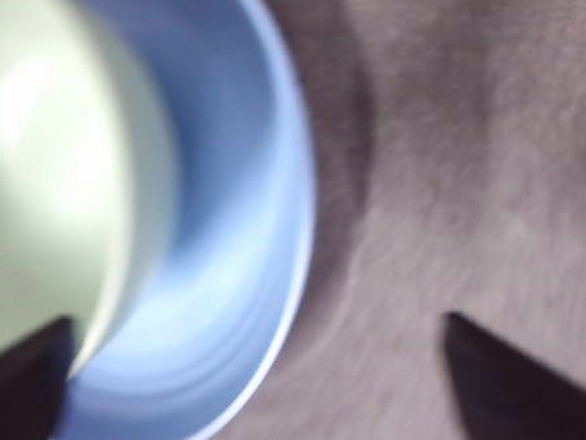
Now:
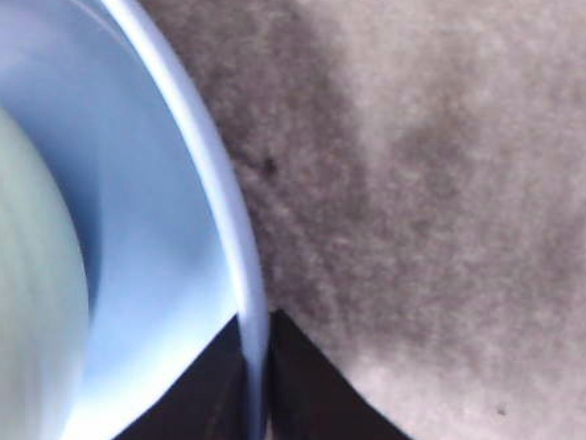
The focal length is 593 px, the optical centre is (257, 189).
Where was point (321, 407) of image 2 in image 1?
on the gripper
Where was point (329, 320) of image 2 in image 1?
[339, 181]
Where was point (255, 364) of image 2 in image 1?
moved
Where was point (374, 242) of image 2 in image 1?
[368, 121]
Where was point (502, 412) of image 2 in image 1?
[454, 219]
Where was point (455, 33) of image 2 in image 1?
out of view
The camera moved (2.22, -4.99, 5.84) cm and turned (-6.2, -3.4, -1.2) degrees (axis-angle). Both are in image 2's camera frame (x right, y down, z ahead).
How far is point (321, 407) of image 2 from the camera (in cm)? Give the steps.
Match in image 1: it moves with the camera, so can't triangulate
Depth by eye ~ 8.3 cm
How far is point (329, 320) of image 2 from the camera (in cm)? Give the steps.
Match in image 1: (339, 181)
Lens distortion: small
With the camera's turn undone = (339, 181) rotated by (6.2, 3.4, 1.2) degrees = (377, 118)
Parallax in y = 118 - 320 = -202 px
Pixels from centre = 118 - 189 = -71 px
Depth = (focal length * move down - pixels from centre * move ahead) / parallax = (593 * (-4.99) - (-71) * 5.84) / (-202) = (-2959.07 - (-414.64)) / (-202) = -2544.43 / (-202) = 12.6 cm
